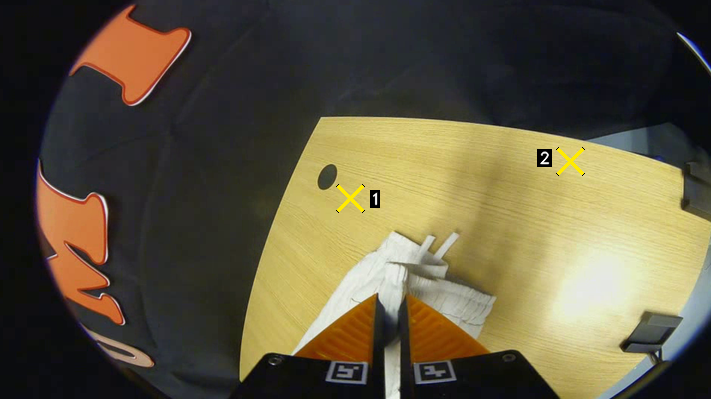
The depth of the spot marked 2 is one hundred eighty-two millimetres.
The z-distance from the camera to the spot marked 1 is three hundred ninety-four millimetres.
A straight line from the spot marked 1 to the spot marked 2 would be three hundred twenty-five millimetres long.
